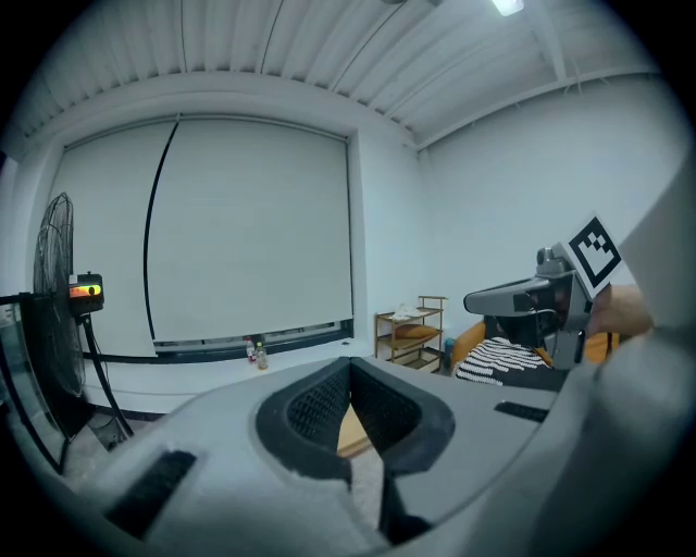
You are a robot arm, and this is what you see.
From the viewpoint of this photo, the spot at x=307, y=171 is 4ft away.
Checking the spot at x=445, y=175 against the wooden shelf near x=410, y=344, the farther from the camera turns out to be the spot at x=445, y=175.
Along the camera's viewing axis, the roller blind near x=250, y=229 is 4ft out.
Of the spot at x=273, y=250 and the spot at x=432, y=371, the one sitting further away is the spot at x=432, y=371.
